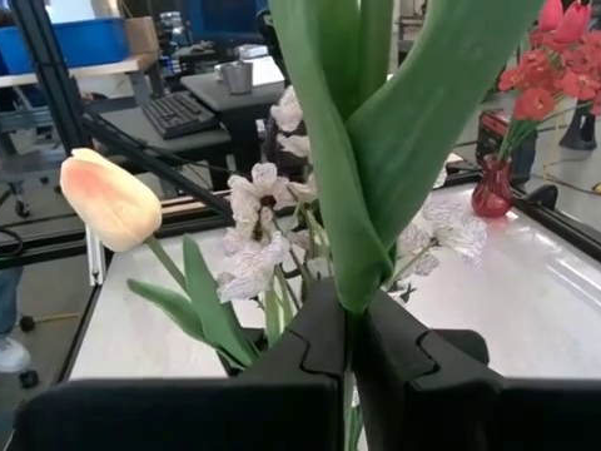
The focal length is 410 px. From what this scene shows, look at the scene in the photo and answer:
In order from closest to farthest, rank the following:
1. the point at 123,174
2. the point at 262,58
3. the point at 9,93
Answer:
the point at 123,174 < the point at 262,58 < the point at 9,93

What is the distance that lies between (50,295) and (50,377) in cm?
62.1

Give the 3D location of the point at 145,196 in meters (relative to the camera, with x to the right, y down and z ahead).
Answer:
(-0.071, -0.014, 0.188)

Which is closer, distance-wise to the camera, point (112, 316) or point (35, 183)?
point (112, 316)

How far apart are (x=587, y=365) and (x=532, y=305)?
100mm

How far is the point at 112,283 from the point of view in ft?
2.116

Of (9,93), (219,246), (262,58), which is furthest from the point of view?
(9,93)

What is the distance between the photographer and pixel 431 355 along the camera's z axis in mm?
64

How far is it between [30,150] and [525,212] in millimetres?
3391

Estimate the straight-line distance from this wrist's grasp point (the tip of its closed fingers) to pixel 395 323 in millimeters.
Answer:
33

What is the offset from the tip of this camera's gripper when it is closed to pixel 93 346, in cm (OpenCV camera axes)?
(-28.1, 13.7, 41.6)

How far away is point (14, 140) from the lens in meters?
3.079

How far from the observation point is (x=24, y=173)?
2.712 m

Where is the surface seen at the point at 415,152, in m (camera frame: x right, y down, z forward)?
(0.022, -0.014, 0.076)

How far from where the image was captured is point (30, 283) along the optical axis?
2198 millimetres

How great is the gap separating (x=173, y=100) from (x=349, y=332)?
57.51 inches

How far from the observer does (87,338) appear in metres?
0.540

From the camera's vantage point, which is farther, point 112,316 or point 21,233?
point 21,233

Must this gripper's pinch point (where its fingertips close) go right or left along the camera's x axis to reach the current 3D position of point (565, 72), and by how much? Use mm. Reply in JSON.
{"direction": "right", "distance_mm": 319}

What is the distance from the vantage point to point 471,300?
1.747 feet

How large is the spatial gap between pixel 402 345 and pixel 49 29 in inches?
27.18

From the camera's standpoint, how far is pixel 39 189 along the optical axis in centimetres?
325.0

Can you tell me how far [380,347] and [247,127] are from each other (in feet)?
3.588

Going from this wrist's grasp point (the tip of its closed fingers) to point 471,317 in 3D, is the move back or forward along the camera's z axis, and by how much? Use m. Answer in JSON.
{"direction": "forward", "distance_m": 0.396}

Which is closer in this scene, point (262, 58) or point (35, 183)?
point (262, 58)

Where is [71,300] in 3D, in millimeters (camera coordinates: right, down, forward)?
(-1143, 374, 2037)

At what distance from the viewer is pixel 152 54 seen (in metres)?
2.486
